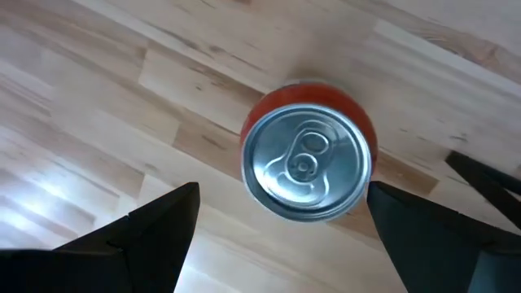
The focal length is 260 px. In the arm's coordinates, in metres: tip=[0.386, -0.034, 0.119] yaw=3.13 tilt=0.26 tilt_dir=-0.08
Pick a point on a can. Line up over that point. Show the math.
Can: at (310, 146)
Going straight down, the gripper lands at: (289, 185)
Offset right in the picture ~ 0.008 m
Offset up in the picture ~ 0.018 m
Picture right, in the arm's axes = (cos(yaw), sin(yaw)) = (cos(3.13), sin(3.13)) = (-1.000, 0.012)
Picture up, in the arm's axes = (-sin(yaw), cos(yaw)) = (-0.012, -1.000)
Move = offset right * picture right + offset up * picture up = 0.008 * (-1.000, 0.012) + 0.018 * (-0.012, -1.000) = (-0.008, -0.018) m
New position = tip + move = (0.386, -0.034) + (-0.008, -0.018) = (0.378, -0.052) m
Length of the move = sqrt((-0.008)**2 + (-0.018)**2) = 0.01970 m
Already lined up (within 0.02 m)? 0.01970 < 0.02, so yes
